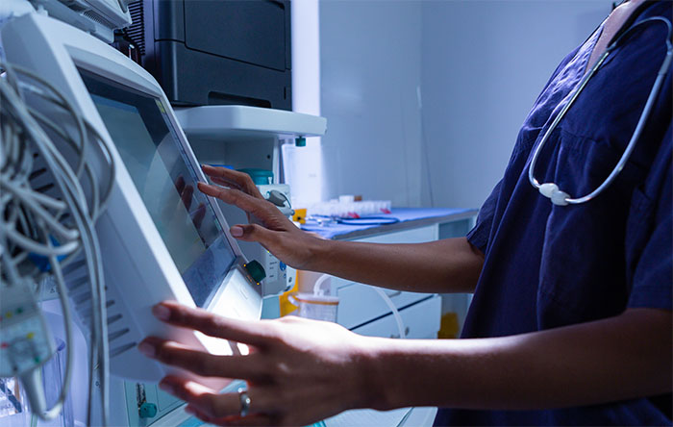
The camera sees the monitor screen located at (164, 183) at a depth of 59 cm.
